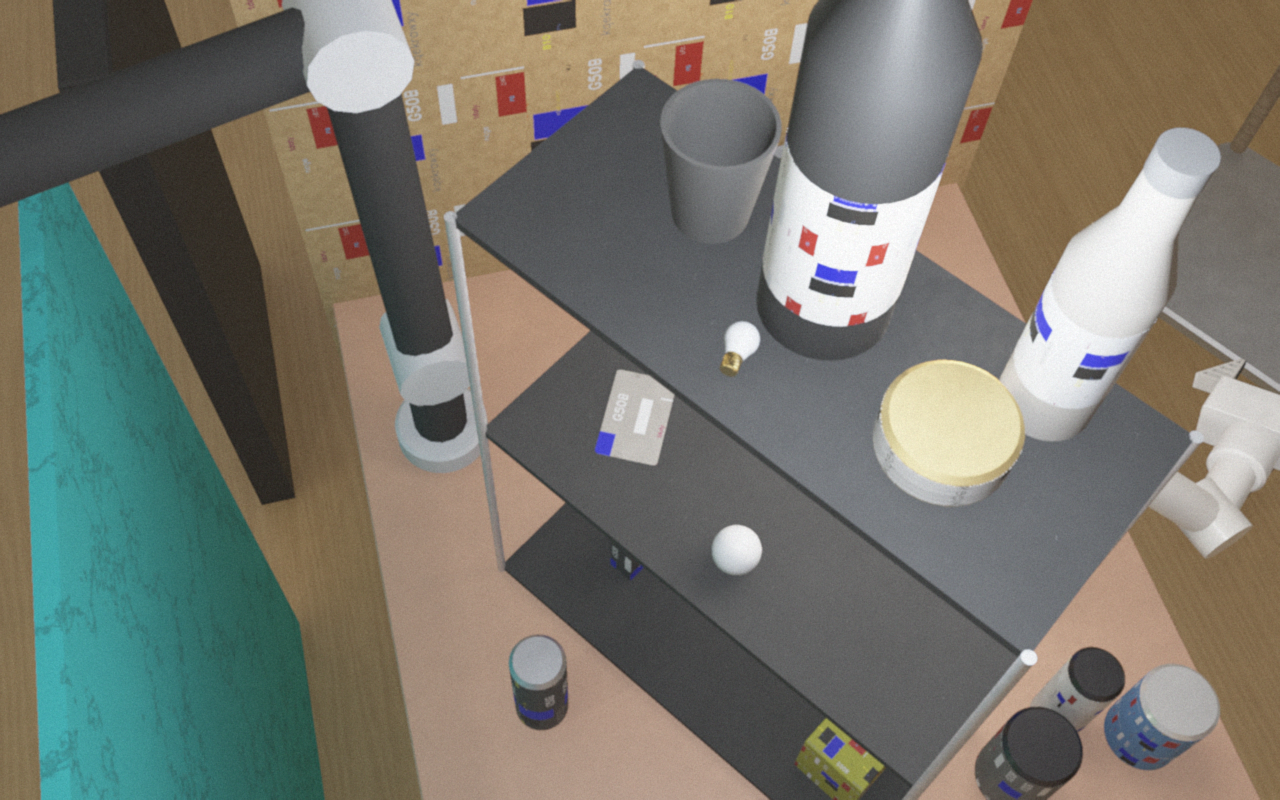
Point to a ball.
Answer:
(736, 550)

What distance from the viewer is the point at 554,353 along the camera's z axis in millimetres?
1532

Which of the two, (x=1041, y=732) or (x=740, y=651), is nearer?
(x=1041, y=732)

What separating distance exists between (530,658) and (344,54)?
56.7 cm

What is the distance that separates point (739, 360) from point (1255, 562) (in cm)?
200.4

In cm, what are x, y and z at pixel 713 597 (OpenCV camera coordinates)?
(5.9, 15.9, 106.4)

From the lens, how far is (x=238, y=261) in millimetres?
2364

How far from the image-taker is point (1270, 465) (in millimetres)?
1318

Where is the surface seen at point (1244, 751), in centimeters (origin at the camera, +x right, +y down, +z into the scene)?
(104.4, 60.7, 228.5)

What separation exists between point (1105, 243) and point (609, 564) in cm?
80.2

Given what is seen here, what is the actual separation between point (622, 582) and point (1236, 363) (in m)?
0.703

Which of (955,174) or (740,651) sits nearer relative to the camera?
(740,651)

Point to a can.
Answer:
(1083, 686)

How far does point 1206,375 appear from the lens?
4.640 ft

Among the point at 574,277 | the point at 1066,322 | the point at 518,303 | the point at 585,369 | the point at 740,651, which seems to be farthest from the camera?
the point at 518,303

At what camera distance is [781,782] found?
4.200 feet

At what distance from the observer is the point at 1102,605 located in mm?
1394

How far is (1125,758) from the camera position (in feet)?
4.257

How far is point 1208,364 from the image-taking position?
268.9 centimetres
